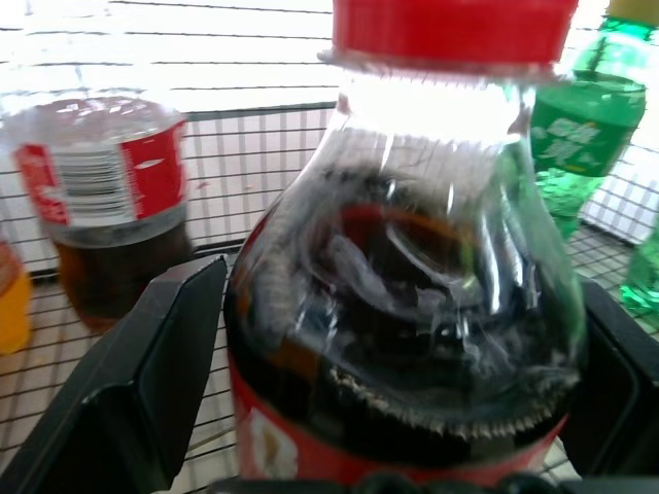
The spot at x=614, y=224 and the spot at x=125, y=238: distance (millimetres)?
404 mm.
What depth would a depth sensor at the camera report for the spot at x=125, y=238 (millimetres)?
165 mm.
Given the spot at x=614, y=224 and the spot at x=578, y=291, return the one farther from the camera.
The spot at x=614, y=224.
